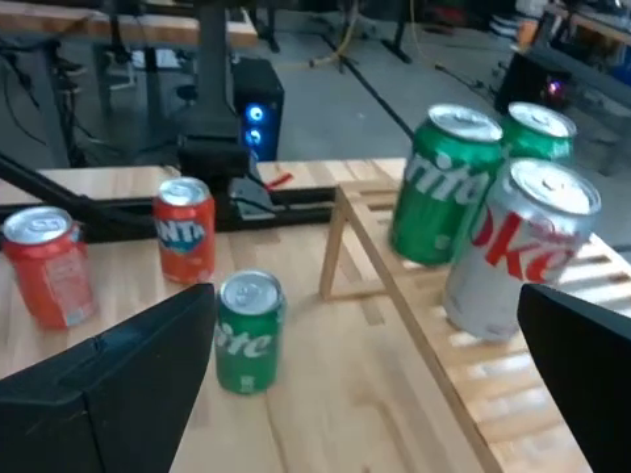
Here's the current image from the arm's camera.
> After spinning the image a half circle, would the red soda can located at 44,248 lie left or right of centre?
right
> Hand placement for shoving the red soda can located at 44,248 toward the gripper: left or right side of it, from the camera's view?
left
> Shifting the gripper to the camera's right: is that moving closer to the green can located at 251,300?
no
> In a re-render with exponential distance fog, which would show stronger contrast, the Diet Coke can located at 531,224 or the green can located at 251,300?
the Diet Coke can
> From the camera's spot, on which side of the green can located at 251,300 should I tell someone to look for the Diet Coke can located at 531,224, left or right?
right
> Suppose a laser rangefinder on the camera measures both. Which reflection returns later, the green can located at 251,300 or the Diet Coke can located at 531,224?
the green can
